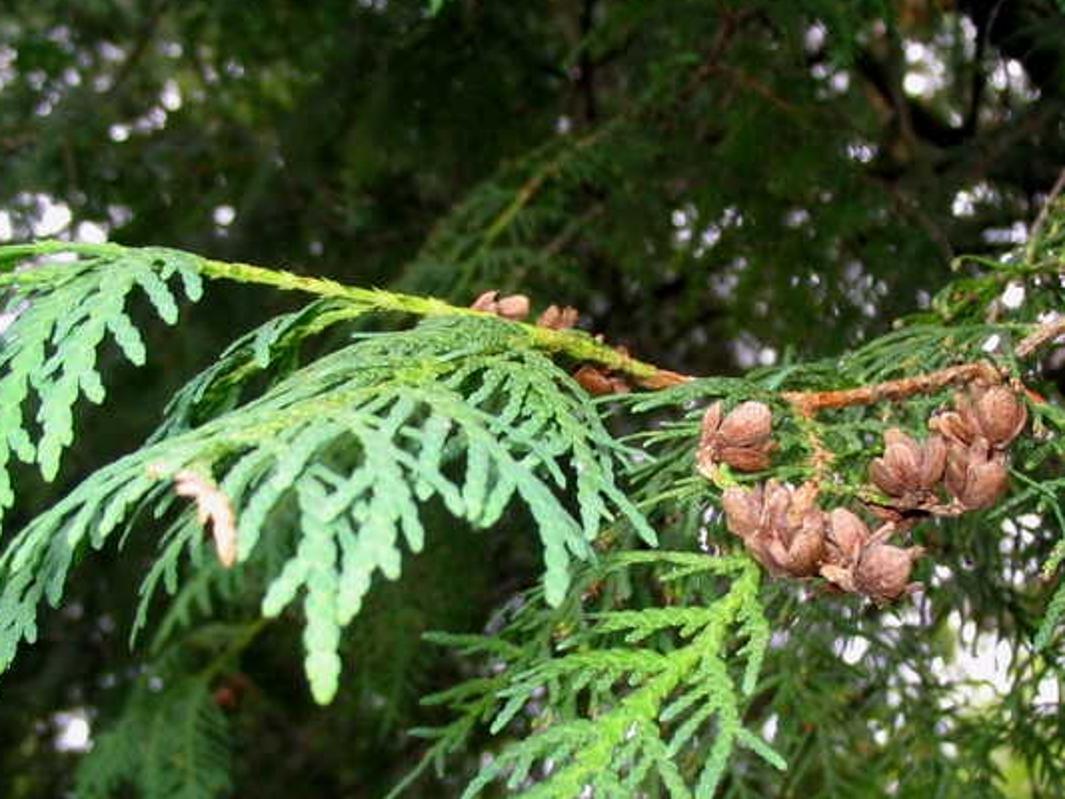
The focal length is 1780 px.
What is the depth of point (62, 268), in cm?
19.8
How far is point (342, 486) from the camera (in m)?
0.16
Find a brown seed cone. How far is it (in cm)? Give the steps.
Location: (778, 526)
Edges: (730, 488), (820, 562)
Size in pixels = √((820 - 730)² + (562 - 488)²) = 117 px
Physical size ≈ 1.2 cm
Distance from the camera = focal length · physical size / size in pixels = 1780 · 1.2 / 117 = 18.3 cm
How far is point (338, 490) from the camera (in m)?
0.16
